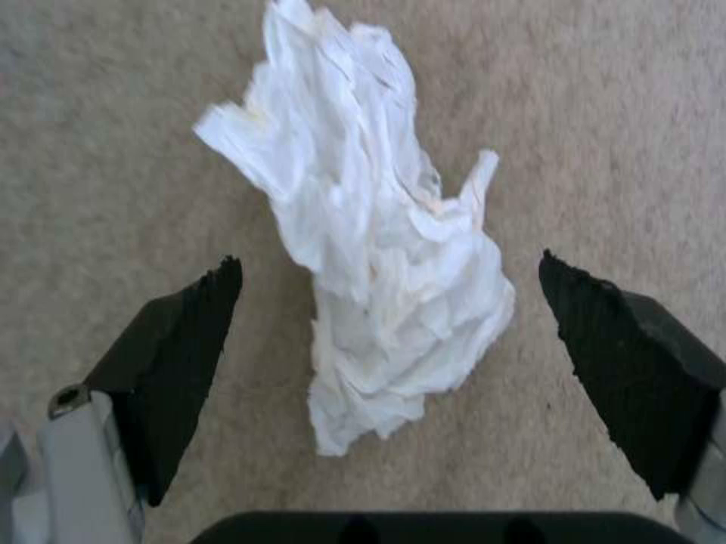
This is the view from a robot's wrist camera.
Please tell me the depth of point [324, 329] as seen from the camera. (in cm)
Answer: 12.9 cm.
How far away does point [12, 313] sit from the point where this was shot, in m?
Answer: 0.111 m.
